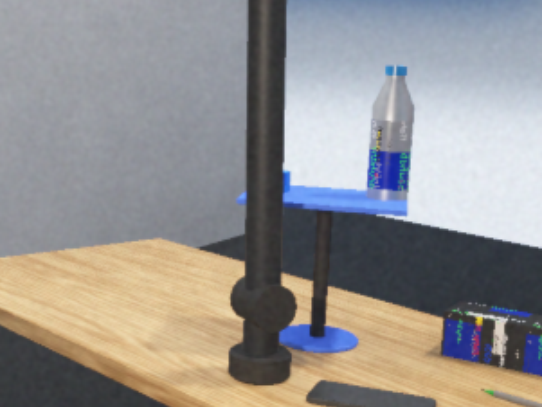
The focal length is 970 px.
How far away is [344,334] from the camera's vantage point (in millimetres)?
1433

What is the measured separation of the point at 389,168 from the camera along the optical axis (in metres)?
1.357

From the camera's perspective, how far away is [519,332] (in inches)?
52.40

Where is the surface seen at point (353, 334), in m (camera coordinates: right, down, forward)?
(0.123, 0.194, 1.464)

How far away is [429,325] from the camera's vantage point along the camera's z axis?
153.9 centimetres

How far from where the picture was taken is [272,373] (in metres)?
1.211

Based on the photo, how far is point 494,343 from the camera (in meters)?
1.349

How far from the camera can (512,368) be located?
1341 mm

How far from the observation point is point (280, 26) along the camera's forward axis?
115.6 centimetres

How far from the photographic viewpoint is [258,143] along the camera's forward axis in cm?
117.6
